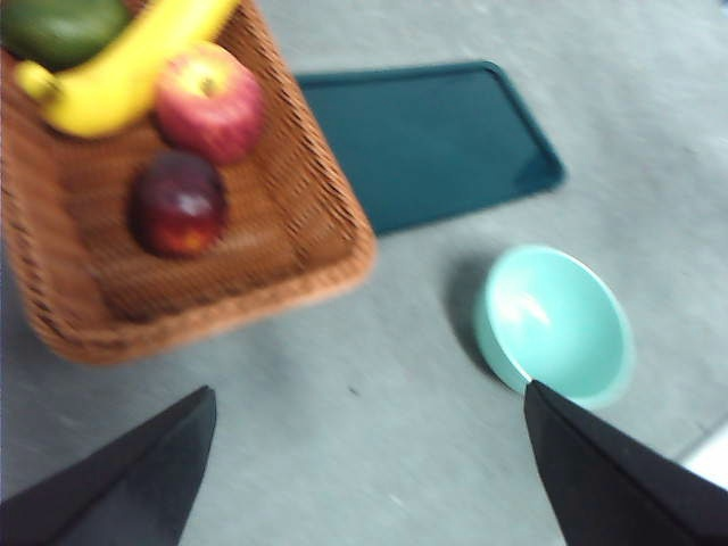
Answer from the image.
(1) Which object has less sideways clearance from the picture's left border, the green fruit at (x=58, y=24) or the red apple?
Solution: The green fruit.
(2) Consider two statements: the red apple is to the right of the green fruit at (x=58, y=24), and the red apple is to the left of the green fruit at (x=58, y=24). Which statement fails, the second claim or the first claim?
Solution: The second claim.
